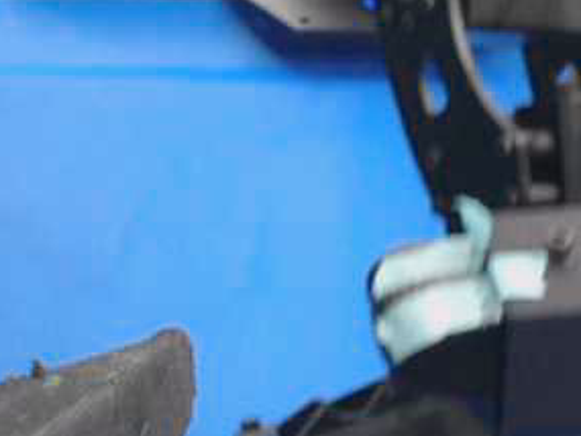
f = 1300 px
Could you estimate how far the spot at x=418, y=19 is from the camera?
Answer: approx. 0.30 m
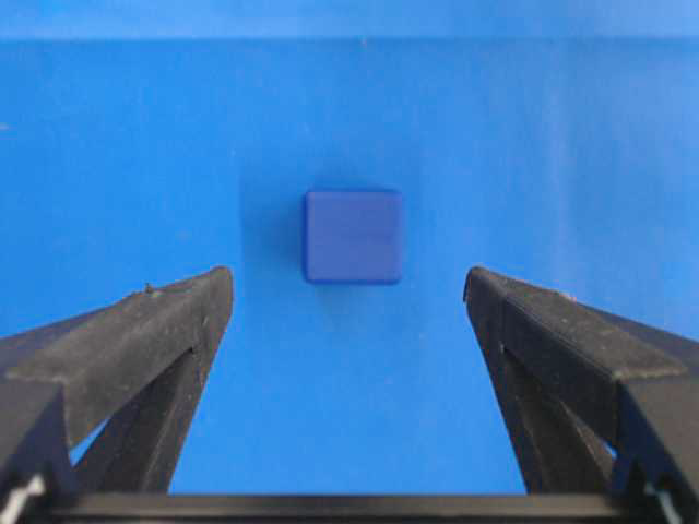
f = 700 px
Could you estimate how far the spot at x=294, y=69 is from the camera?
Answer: approx. 0.32 m
